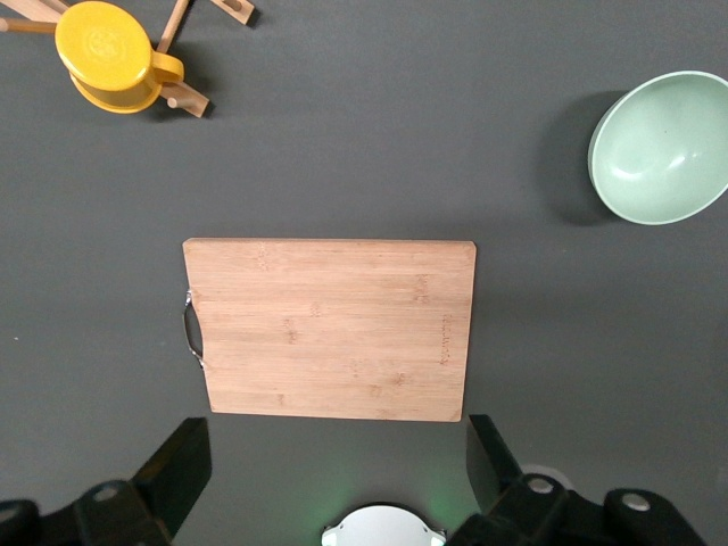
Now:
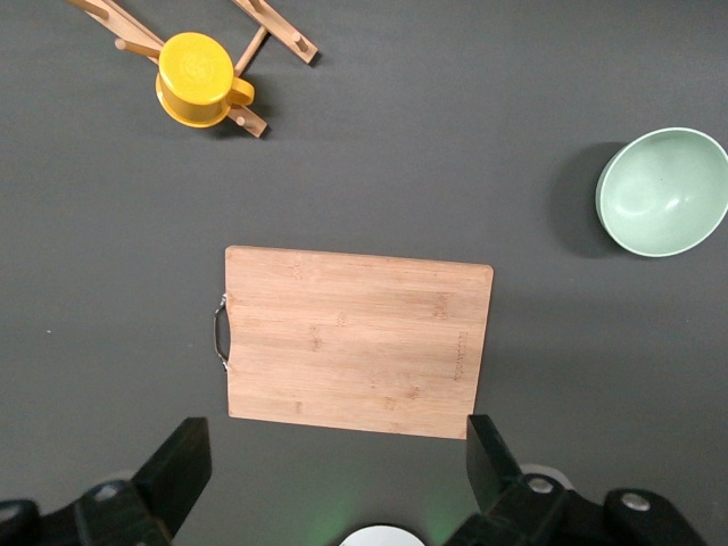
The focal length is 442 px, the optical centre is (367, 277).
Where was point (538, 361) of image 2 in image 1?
[530, 338]
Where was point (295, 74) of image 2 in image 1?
[233, 38]
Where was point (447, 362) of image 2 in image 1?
[432, 346]
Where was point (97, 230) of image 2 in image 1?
[44, 231]
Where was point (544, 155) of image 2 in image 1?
[528, 112]
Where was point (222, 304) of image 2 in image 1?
[188, 301]
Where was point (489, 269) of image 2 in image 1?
[471, 246]
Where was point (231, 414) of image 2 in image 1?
[213, 410]
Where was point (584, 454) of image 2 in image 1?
[582, 428]
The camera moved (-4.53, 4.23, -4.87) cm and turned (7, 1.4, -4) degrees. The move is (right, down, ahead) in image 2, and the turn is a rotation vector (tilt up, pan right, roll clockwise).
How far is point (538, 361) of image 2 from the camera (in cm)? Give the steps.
In image 1: (530, 338)
Lens distortion: small
Corrected for the turn = (530, 338) rotated by (-7, -1.4, 4) degrees = (515, 405)
Shift in y = 405 - 361 = 44 px
Pixels from centre = 405 - 277 = 128 px
Depth = (focal length * move down - pixels from centre * move ahead) / shift = (442 * 4.23 - 128 * (-4.87)) / 44 = (1869.66 - (-623.36)) / 44 = 2493.02 / 44 = 56.7 cm
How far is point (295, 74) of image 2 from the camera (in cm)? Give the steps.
In image 1: (233, 38)
Lens distortion: small
Corrected for the turn = (233, 38) rotated by (-7, -1.4, 4) degrees = (243, 94)
Shift in x = 243 - 295 = -52 px
Pixels from centre = 243 - 367 = -124 px
Depth = (focal length * move right - pixels from centre * move ahead) / shift = (442 * (-4.53) - (-124) * (-4.87)) / (-52) = (-2002.26 - 603.88) / (-52) = -2606.14 / (-52) = 50.1 cm
